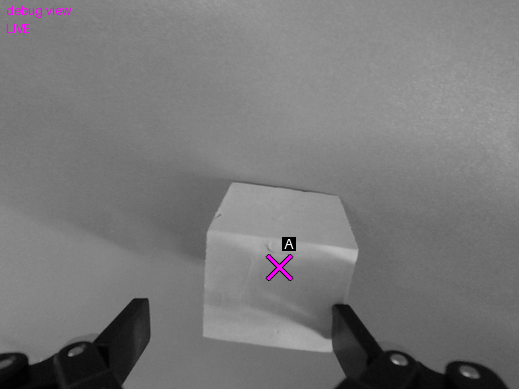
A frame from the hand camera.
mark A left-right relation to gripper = right
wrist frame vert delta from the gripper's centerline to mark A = up by 35 mm
